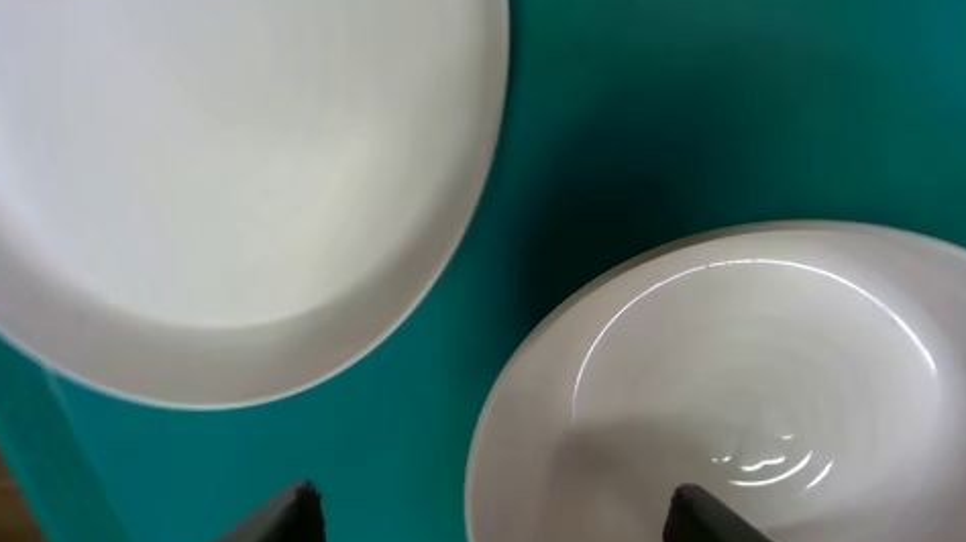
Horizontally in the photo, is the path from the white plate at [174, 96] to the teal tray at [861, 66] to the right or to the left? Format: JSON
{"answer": "right"}

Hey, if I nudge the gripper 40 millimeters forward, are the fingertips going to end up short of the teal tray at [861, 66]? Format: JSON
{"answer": true}

